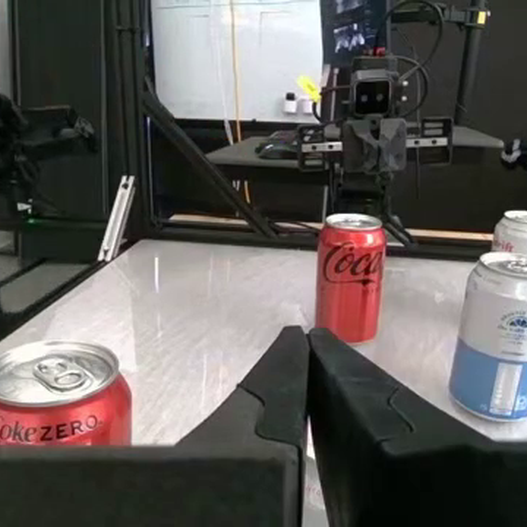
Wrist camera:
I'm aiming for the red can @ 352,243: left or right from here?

Looks like right.

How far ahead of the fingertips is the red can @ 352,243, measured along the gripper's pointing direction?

0.294 meters in the pointing direction.

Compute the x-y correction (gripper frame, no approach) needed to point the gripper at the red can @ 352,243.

Shift 0.066 meters right and 0.071 meters down.

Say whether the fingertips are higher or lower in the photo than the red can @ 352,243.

In the photo, the fingertips appear lower than the red can @ 352,243.

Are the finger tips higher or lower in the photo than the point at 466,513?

The finger tips are higher in the photo.

